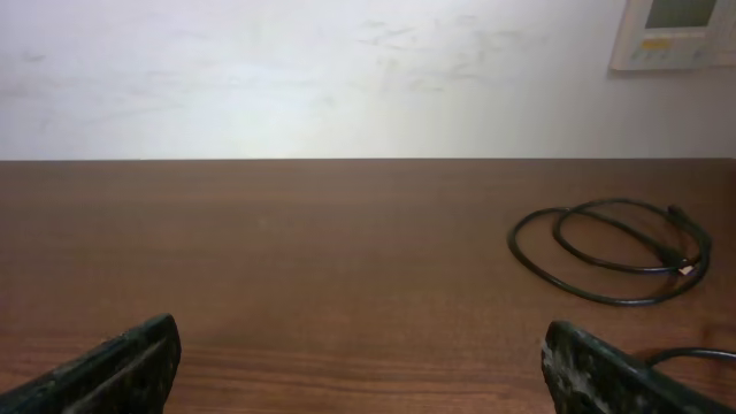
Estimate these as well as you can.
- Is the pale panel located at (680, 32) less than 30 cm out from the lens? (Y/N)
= N
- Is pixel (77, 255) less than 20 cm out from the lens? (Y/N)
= N
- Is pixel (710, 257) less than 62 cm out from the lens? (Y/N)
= Y
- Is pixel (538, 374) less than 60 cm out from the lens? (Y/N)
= Y
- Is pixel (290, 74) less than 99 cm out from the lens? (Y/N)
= Y
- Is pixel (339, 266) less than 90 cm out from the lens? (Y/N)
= Y
